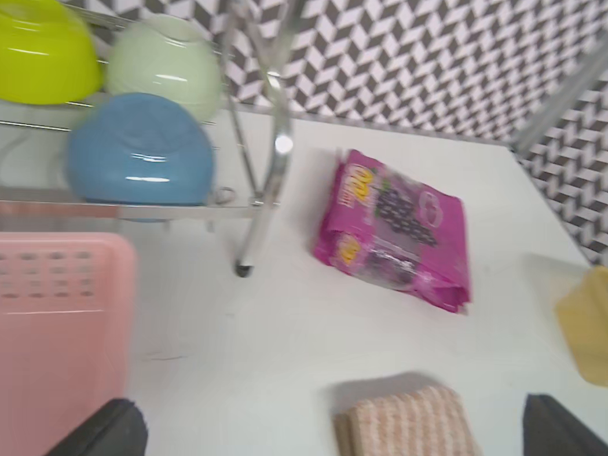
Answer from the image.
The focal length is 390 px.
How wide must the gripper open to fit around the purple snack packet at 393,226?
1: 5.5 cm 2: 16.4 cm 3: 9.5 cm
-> 2
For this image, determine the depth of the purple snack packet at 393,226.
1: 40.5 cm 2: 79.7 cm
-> 1
